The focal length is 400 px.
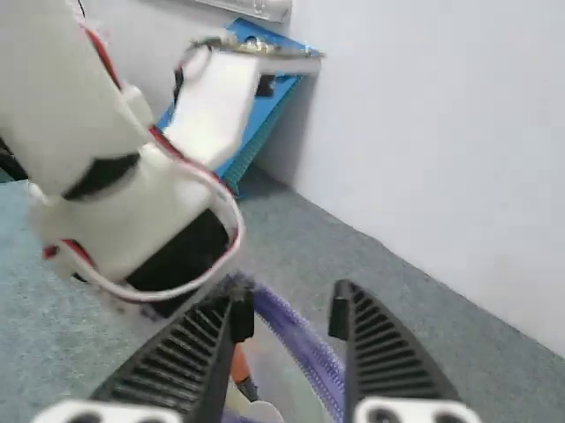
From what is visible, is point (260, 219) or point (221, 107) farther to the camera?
point (260, 219)

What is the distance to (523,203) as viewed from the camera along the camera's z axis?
419mm

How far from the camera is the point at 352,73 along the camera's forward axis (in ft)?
1.748

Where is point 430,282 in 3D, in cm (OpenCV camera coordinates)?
(17.4, 8.9, 50.3)

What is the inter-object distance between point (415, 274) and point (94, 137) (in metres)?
0.475

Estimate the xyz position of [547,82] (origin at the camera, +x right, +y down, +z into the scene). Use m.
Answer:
(0.244, -0.124, 0.380)

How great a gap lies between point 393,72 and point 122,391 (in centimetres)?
49.0

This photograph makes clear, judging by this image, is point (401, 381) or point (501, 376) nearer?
point (401, 381)

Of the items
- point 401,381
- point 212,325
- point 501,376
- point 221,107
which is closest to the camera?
point 401,381

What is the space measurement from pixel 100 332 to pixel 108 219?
30.0cm

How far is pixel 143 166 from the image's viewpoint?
11.2 cm

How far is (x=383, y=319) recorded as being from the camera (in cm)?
10.5

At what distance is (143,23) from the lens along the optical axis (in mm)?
956

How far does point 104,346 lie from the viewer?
1.152ft

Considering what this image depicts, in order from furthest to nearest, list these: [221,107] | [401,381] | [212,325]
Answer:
[221,107] > [212,325] > [401,381]

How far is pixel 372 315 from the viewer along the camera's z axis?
107 mm

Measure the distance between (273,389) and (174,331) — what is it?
274 millimetres

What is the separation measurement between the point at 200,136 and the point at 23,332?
32.7 cm

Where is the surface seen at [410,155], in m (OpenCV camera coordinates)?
(0.149, -0.071, 0.500)

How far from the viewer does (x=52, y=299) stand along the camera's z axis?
15.24 inches

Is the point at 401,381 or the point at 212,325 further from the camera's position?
the point at 212,325

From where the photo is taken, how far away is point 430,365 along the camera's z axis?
88 mm

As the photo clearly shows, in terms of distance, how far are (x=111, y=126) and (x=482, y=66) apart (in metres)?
0.426
